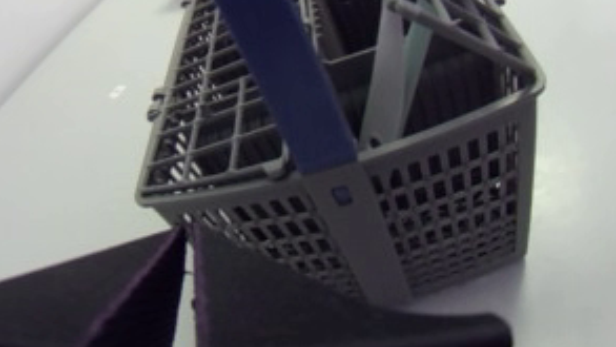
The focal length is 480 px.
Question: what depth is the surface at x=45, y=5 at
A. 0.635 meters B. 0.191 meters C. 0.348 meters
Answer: A

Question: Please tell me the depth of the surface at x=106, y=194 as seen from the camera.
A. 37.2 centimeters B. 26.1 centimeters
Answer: A

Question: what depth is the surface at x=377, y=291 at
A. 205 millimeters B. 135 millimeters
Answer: A

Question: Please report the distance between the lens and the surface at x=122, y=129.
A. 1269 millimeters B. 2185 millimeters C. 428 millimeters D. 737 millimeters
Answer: C

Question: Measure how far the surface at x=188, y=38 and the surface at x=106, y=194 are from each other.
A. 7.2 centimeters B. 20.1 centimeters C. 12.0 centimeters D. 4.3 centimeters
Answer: B

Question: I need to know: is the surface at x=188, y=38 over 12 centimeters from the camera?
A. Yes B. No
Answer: A

